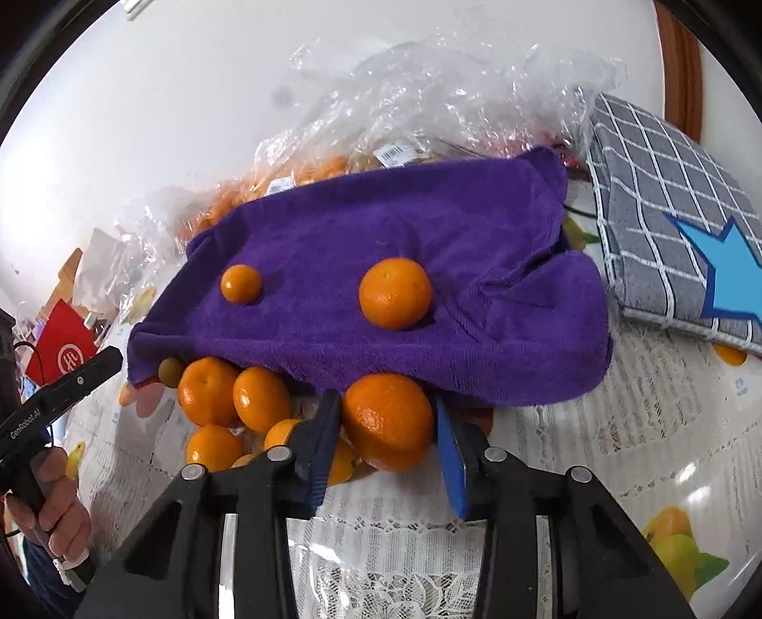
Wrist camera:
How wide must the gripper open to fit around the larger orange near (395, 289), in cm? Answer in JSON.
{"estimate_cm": 3.9}

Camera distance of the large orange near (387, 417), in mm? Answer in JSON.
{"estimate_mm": 101}

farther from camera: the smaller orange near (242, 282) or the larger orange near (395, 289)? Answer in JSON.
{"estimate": "smaller orange"}

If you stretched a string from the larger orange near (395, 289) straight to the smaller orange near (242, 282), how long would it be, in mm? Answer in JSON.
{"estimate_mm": 130}

